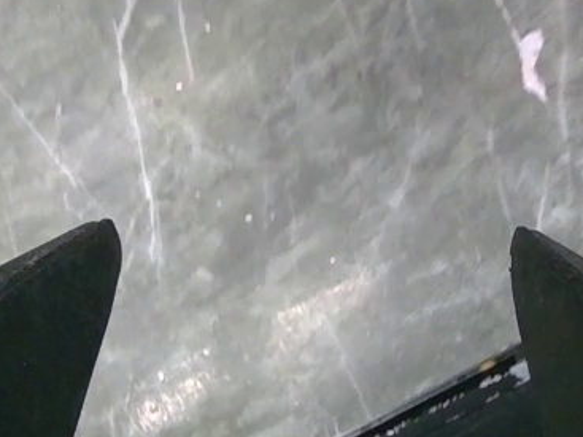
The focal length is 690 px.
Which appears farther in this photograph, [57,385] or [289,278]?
[289,278]

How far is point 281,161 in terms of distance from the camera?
0.32 meters

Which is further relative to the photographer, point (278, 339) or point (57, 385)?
point (278, 339)

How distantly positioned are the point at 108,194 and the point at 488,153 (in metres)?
0.18

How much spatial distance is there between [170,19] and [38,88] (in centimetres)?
6.7

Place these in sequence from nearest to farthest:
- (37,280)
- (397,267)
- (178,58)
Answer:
(37,280), (178,58), (397,267)

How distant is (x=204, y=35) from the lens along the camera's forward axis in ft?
1.01

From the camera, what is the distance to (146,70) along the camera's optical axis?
1.023ft

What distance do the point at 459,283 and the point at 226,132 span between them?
133mm

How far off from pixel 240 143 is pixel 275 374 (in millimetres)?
114

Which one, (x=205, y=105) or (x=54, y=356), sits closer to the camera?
(x=54, y=356)

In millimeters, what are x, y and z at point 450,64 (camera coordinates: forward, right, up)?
(310, 74, 72)

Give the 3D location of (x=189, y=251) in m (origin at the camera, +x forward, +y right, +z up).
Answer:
(0.329, -0.047, -0.015)

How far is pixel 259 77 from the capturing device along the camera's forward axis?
1.024ft

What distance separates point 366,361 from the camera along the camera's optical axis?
13.41 inches

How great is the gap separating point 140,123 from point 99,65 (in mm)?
31

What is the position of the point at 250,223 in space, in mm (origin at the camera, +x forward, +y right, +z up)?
(326, -19, -2)

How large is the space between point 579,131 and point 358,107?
0.11 meters

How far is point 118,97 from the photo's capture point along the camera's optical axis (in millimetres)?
314

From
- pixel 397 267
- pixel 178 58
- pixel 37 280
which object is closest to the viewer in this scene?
pixel 37 280

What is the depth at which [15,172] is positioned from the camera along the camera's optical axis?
1.055ft

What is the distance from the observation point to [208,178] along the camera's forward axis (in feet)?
1.06

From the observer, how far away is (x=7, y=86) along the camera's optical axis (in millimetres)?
314
